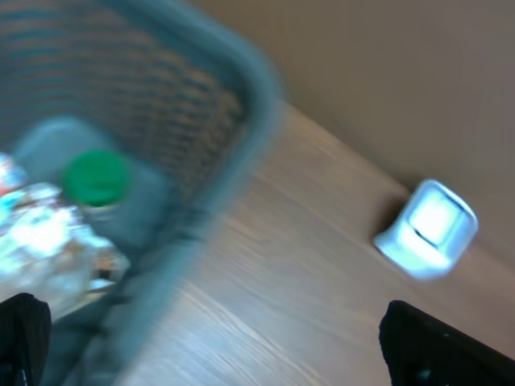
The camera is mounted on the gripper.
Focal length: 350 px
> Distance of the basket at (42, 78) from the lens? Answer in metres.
The depth is 0.424 metres.
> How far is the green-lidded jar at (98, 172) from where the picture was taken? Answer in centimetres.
About 40.4 centimetres.
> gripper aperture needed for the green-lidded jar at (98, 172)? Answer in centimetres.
Close to 7.2 centimetres.
